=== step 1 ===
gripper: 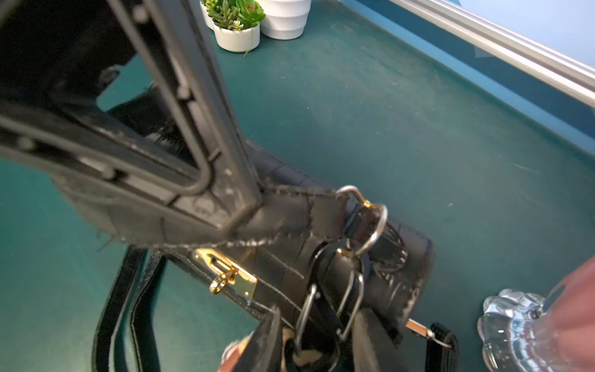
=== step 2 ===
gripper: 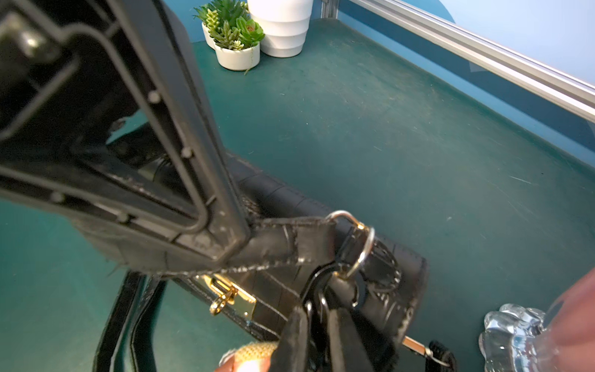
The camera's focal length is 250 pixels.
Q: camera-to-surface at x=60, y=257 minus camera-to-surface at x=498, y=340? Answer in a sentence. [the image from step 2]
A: From the camera, the surface at x=60, y=257 is more distant than the surface at x=498, y=340 by 45 millimetres.
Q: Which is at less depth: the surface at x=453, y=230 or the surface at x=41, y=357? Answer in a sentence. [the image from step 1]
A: Of the surface at x=41, y=357 and the surface at x=453, y=230, the one nearer the lens is the surface at x=41, y=357.
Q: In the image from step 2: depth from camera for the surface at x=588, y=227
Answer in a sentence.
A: Looking through the camera, the surface at x=588, y=227 is about 296 millimetres away.
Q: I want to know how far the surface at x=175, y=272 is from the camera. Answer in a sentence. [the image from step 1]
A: The camera sees the surface at x=175, y=272 at a depth of 231 millimetres.
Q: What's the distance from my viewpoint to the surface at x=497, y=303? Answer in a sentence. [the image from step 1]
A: From the lens, the surface at x=497, y=303 is about 223 millimetres away.
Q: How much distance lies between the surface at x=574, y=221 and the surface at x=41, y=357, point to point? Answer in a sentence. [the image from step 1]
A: Between the surface at x=574, y=221 and the surface at x=41, y=357, the distance is 542 millimetres.
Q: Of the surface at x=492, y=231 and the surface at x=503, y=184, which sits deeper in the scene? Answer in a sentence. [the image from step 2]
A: Of the surface at x=492, y=231 and the surface at x=503, y=184, the one sitting further away is the surface at x=503, y=184.
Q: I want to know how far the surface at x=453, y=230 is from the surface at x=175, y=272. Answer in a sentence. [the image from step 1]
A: The distance separating the surface at x=453, y=230 and the surface at x=175, y=272 is roughly 291 millimetres.
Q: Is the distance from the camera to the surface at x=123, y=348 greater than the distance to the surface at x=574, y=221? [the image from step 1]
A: no
